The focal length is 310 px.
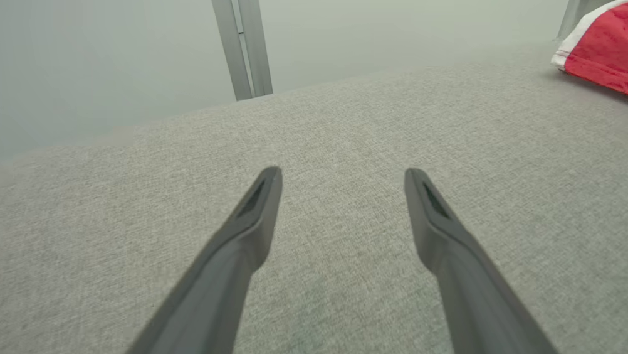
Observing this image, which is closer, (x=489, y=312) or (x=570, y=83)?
(x=489, y=312)

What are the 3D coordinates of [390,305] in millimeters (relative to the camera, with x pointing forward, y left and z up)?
(130, -32, -54)

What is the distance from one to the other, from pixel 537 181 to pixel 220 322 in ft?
0.65

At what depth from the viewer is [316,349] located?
0.393ft

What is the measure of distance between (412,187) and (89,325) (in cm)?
14.5

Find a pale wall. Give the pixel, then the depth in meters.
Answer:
(57, 40), 0.473 meters

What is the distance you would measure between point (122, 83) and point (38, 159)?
0.34 meters

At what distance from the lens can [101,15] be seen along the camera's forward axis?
1.564 ft

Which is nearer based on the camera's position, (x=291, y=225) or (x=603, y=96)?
(x=291, y=225)

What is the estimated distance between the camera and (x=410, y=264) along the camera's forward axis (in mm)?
143

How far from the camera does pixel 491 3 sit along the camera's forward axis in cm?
72.8

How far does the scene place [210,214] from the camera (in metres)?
0.18

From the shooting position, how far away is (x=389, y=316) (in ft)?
0.41

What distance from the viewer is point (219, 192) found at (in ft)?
0.64

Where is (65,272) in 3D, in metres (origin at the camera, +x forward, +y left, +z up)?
(0.158, 0.123, -0.047)

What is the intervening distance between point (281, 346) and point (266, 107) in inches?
9.13

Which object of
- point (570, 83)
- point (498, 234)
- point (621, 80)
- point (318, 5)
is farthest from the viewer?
point (318, 5)

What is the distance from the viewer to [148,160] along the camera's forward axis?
0.770ft
